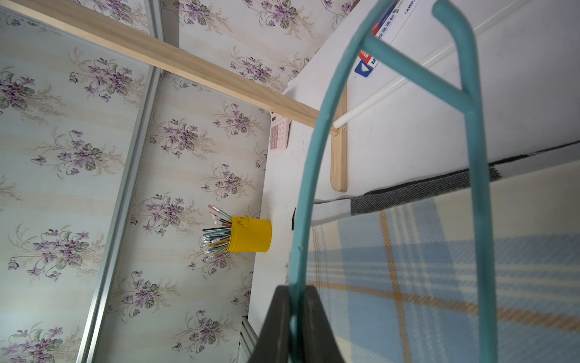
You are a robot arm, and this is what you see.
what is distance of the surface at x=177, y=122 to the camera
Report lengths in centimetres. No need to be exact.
66 cm
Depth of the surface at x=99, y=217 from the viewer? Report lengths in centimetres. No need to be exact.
54 cm
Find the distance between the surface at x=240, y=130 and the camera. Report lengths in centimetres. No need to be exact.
76 cm
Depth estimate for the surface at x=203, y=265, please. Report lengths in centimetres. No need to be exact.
65 cm
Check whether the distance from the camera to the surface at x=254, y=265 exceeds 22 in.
yes
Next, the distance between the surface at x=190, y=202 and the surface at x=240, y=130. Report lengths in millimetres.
294 mm
